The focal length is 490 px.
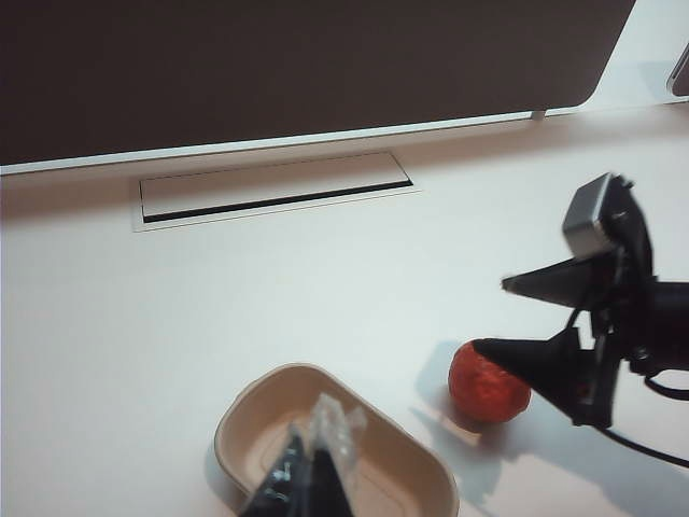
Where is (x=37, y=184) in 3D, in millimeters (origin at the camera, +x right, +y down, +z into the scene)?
(-417, -99, 647)

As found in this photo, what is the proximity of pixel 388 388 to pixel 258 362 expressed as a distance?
0.13 m

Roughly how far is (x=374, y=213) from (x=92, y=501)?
444mm

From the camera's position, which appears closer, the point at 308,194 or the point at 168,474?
the point at 168,474

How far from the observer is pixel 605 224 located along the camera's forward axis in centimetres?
29.9

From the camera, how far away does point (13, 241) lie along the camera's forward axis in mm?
571

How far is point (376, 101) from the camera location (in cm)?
73.8

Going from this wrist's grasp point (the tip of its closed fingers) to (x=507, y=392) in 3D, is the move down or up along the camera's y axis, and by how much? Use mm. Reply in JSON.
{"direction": "down", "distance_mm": 74}

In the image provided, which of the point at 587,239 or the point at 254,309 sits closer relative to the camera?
the point at 587,239

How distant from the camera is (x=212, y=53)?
0.61 meters

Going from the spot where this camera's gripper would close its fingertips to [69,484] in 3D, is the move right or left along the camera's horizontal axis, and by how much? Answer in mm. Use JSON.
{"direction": "left", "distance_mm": 216}

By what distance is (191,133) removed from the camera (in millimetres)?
678

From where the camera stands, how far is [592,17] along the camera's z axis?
2.477 feet

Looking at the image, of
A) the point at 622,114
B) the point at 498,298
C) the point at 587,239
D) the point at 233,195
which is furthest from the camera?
the point at 622,114

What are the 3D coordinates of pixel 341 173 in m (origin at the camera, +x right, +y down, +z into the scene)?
(-0.018, -0.128, 0.726)

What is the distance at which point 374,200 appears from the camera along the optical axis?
2.256 ft

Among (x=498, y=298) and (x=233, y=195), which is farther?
(x=233, y=195)

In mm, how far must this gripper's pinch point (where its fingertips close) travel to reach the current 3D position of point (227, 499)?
345

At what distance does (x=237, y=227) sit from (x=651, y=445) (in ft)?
1.65

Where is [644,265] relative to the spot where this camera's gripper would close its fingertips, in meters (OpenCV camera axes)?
(0.206, -0.034, 0.237)

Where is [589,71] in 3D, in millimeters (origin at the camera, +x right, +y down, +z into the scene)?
(401, -320, 836)

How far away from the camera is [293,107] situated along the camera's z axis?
69.9 cm

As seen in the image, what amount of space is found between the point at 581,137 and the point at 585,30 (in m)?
0.18

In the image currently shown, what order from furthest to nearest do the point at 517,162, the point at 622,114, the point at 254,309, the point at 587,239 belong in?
the point at 622,114, the point at 517,162, the point at 254,309, the point at 587,239

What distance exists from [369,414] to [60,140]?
0.53 m

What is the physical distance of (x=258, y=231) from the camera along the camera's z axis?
2.034 feet

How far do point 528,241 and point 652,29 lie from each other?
107.8 centimetres
